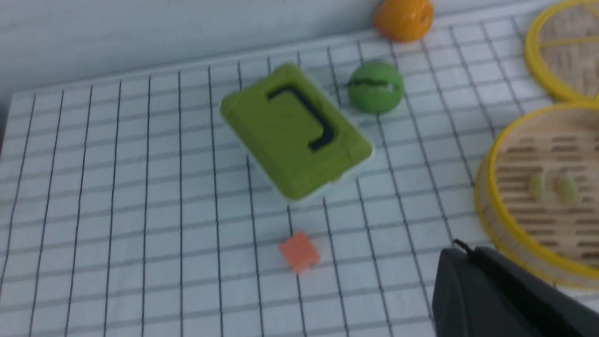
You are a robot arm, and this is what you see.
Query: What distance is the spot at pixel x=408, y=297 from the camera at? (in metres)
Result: 0.492 metres
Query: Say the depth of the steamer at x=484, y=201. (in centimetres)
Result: 49.3 centimetres
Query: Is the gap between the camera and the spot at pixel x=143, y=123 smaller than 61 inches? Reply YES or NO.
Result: YES
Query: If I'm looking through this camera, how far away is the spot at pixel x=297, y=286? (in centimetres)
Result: 51.4 centimetres
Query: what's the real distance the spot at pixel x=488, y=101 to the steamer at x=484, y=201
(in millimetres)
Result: 178 millimetres
